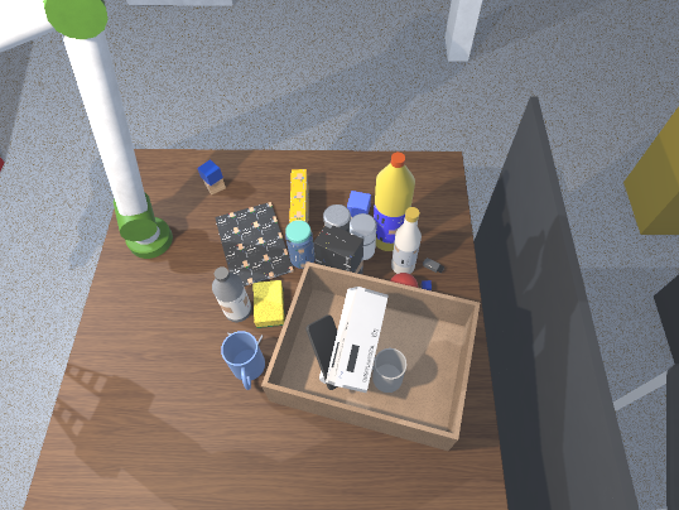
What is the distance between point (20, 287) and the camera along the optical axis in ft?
6.97

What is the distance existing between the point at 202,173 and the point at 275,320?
460 millimetres

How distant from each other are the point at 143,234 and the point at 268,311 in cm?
36.2

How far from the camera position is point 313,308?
1.24 m

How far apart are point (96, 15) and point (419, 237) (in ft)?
2.45

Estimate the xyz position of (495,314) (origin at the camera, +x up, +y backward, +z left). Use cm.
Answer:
(-19.3, -162.1, -50.3)

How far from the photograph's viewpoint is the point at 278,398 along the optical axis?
1.08m

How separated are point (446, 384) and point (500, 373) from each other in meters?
0.50

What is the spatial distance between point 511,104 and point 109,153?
2.16m

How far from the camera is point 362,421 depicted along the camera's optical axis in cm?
104.1

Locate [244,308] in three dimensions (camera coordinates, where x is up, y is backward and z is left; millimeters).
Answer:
(-125, -1187, 222)

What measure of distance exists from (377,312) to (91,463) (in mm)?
679

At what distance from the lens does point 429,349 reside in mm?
1177

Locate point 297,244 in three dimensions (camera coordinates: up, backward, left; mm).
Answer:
(25, -1196, 99)

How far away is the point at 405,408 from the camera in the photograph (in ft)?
3.63

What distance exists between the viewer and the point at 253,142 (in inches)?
98.88

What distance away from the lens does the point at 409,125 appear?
2.55 m

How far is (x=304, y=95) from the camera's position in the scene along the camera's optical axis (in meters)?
2.67
